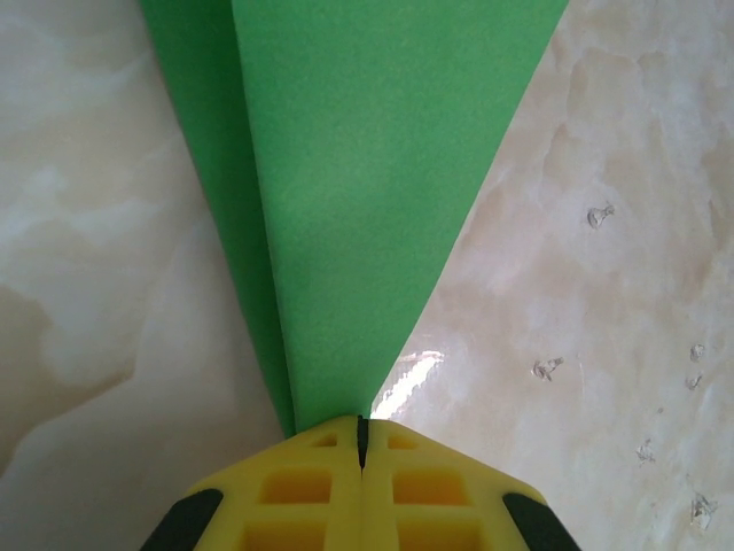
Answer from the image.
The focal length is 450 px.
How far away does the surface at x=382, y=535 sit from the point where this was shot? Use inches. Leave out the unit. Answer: 2.1
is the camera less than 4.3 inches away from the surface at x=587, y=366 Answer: no
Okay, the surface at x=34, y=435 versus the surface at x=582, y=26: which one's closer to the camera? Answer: surface at x=34, y=435
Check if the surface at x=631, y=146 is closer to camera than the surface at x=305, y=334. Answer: no
